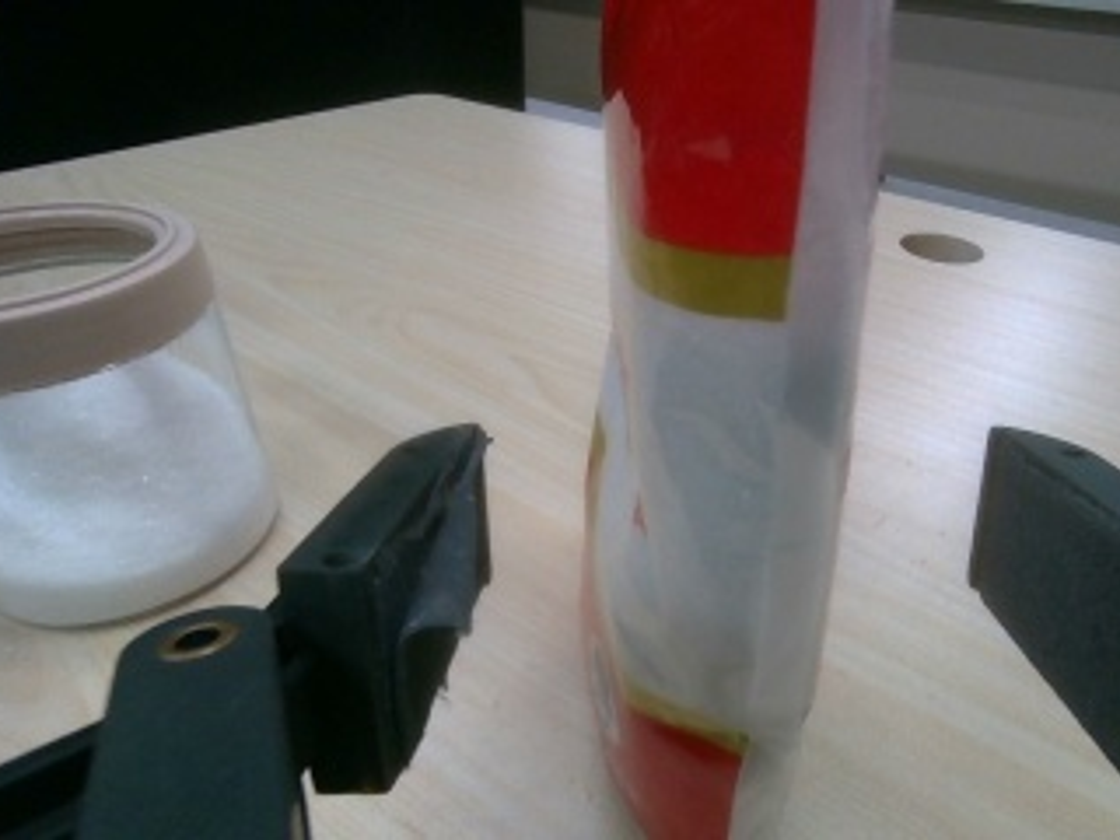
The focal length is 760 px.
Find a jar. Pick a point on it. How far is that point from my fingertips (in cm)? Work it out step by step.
Where the fingertips would meet: pixel (720, 464), depth ≈ 11.2 cm
Jar: pixel (96, 488), depth ≈ 18.5 cm
Ahead = object depth − fingertip depth = 18.5 − 11.2 = 7.3 cm
Right of the fingertips ≈ -14.7 cm
Down from the fingertips ≈ 1.0 cm
Total distance = √(ahead² + right² + down²) = √(7.3² + (-14.7)² + 1.0²) = 16.4 cm
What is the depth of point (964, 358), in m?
0.329
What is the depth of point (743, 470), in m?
0.084
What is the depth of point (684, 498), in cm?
9.2
